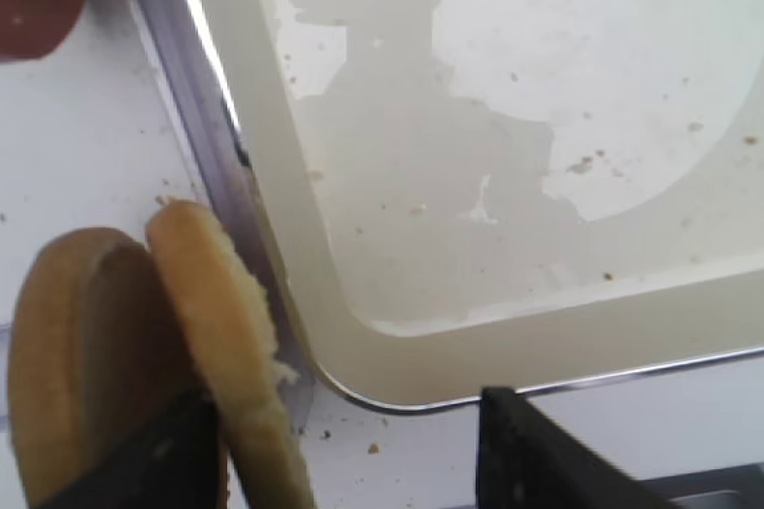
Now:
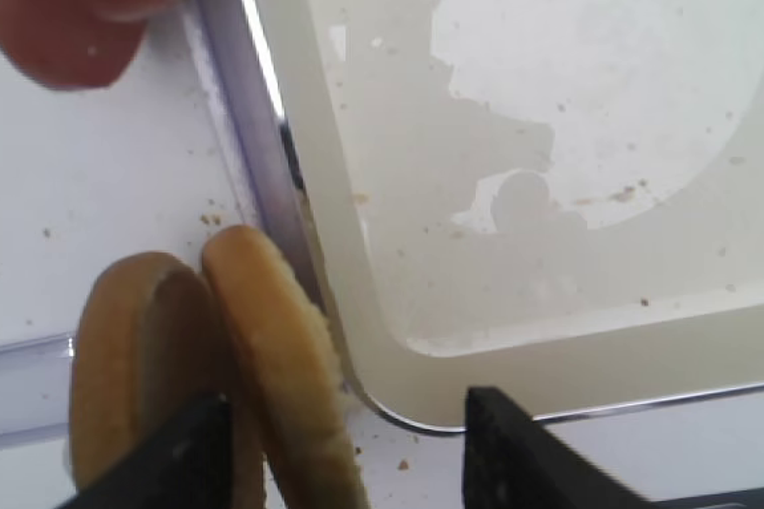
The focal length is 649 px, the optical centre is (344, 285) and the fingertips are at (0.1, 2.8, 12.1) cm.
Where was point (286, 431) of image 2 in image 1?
[218, 402]
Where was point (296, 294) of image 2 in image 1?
[233, 265]
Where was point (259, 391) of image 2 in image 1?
[192, 362]
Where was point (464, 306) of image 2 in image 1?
[429, 284]
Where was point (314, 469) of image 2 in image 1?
[245, 440]
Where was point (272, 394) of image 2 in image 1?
[204, 364]
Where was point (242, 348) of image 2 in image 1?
[179, 321]
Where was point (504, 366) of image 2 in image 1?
[475, 343]
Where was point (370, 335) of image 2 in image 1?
[330, 315]
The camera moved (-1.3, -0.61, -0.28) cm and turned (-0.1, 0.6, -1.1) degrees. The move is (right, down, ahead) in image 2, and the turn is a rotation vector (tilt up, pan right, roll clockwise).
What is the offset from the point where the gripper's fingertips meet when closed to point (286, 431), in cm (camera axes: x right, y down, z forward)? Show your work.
In image 1: (218, 402)
Lens distortion: small
Corrected for the turn = (218, 402) rotated by (0.1, -0.6, 1.1) degrees = (209, 399)
Shift in x = 209 − 286 = -77 px
Pixels from centre = 209 − 344 = -135 px
Depth = (focal length × move right − pixels from centre × move ahead) ÷ shift = (649 × (-1.3) − (-135) × (-0.28)) ÷ (-77) = (-843.7 − 37.8) ÷ (-77) = -881.5 ÷ (-77) = 11.4 cm
Right of the camera = (x − centre x) × depth ÷ focal length = (286 − 344) × 11.4 ÷ 649 = -1.0 cm
Down from the camera = (y − centre y) × depth ÷ focal length = (431 − 285) × 11.4 ÷ 649 = 2.6 cm
From the fingertips = (right, down, depth) − fingertips = (-1.0, 2.6, 11.4) − (0.1, 2.8, 12.1) = (-1.1, -0.2, -0.7) cm
Would the fingertips close on that exact spot? yes
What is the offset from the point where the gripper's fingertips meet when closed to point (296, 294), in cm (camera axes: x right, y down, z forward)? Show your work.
In image 1: (233, 265)
Lens distortion: small
Corrected for the turn = (233, 265) rotated by (0.1, -0.6, 1.1) degrees = (226, 262)
Shift in x = 226 − 296 = -70 px
Pixels from centre = 226 − 344 = -118 px
Depth = (focal length × move right − pixels from centre × move ahead) ÷ shift = (649 × (-1.3) − (-118) × (-0.28)) ÷ (-70) = (-843.7 − 33.04) ÷ (-70) = -876.74 ÷ (-70) = 12.5 cm
Right of the camera = (x − centre x) × depth ÷ focal length = (296 − 344) × 12.5 ÷ 649 = -0.9 cm
Down from the camera = (y − centre y) × depth ÷ focal length = (294 − 285) × 12.5 ÷ 649 = 0.2 cm
From the fingertips = (right, down, depth) − fingertips = (-0.9, 0.2, 12.5) − (0.1, 2.8, 12.1) = (-1.0, -2.6, 0.4) cm
Would the fingertips close on that exact spot? no
